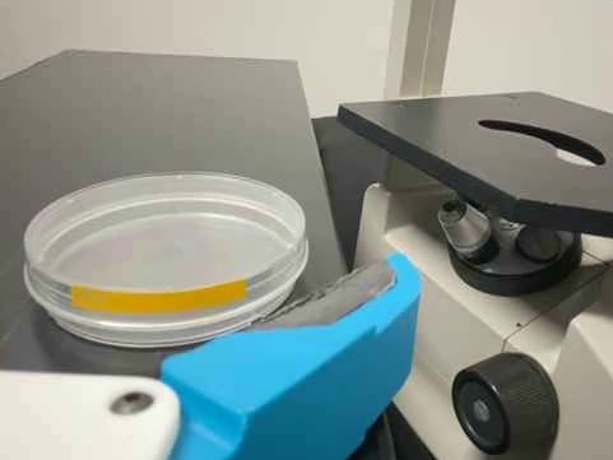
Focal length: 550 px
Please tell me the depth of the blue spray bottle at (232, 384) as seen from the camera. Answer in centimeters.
no blue spray bottle visible
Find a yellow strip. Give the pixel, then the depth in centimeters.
(159, 297), 15.2cm
